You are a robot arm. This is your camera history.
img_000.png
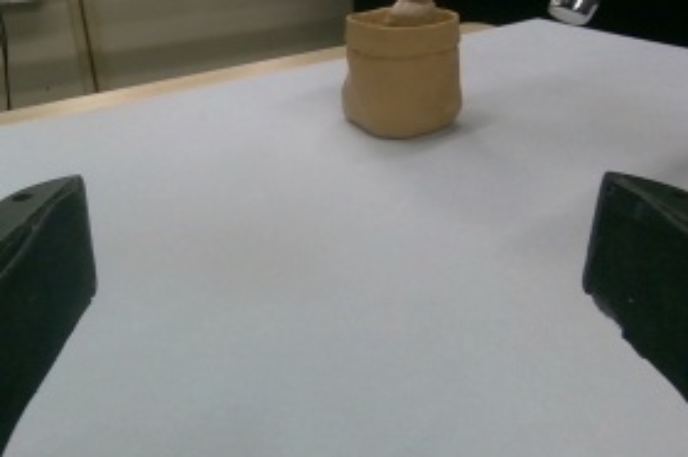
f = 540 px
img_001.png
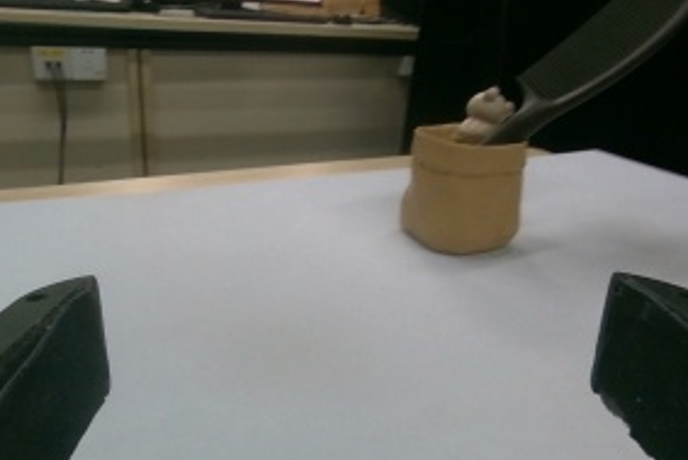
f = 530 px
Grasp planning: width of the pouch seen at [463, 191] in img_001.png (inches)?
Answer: 3 inches or so.
